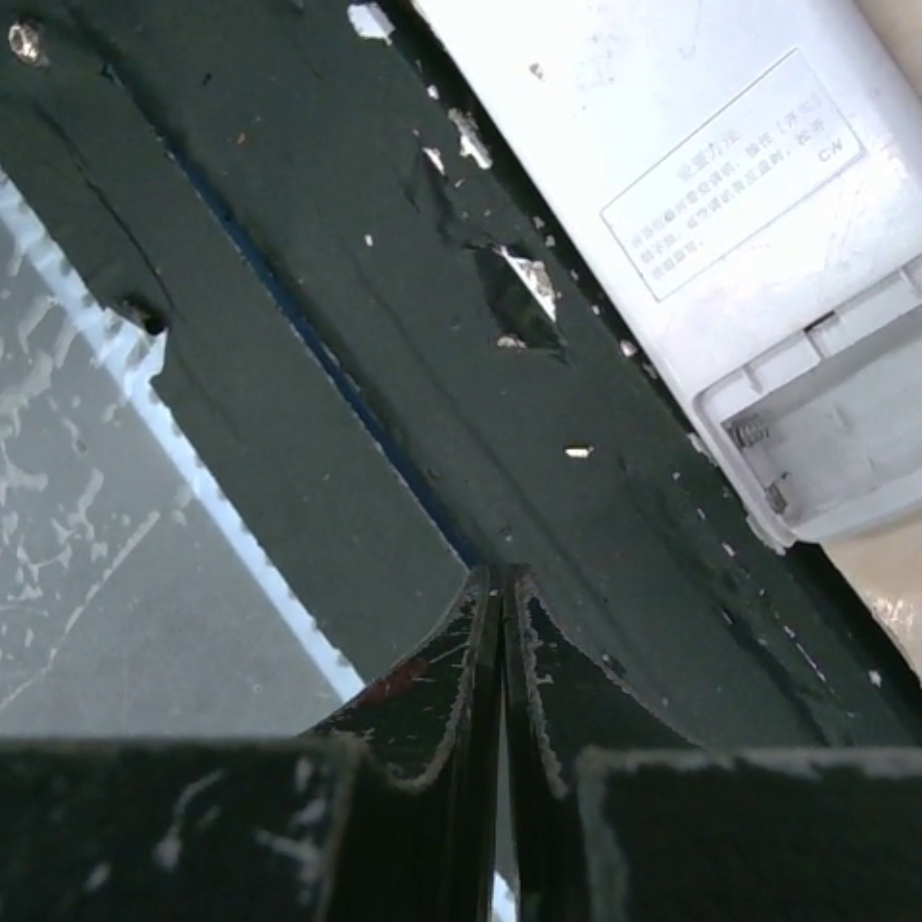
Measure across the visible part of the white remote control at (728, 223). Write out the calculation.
True span ~ 5.3 cm
Edge pixels: (614, 299), (919, 100)
Span in pixels = sqrt((919 - 614)**2 + (299 - 100)**2) = 364 px
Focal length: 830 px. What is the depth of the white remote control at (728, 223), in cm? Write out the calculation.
Distance = focal length * true span / span in pixels = 830 * 5.3 / 364 = 12.1 cm
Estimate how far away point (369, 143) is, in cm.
17.3
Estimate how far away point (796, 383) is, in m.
0.14
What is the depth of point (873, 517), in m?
0.13
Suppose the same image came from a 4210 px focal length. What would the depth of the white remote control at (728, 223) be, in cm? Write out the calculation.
Distance = focal length * true span / span in pixels = 4210 * 5.3 / 364 = 61.3 cm
